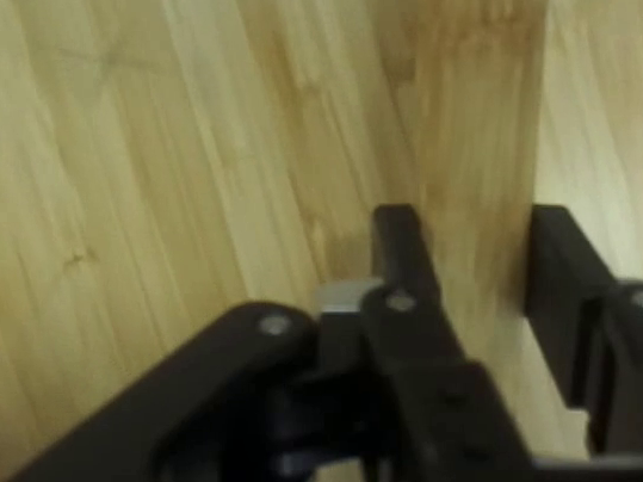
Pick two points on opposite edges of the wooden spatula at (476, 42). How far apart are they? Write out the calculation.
Actual size ≈ 2.1 cm
Edge pixels: (418, 39), (543, 46)
Size in the image = √((543 − 418)² + (46 − 39)²) = 125 px
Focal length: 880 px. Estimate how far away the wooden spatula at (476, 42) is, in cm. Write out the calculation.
Depth = focal length × actual size ÷ size in the image = 880 × 2.1 ÷ 125 = 14.8 cm
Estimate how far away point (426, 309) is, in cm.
12.5
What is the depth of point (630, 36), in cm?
20.1
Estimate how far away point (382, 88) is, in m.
0.199
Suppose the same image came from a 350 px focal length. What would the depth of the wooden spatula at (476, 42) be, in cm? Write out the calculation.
Depth = focal length × actual size ÷ size in the image = 350 × 2.1 ÷ 125 = 5.9 cm
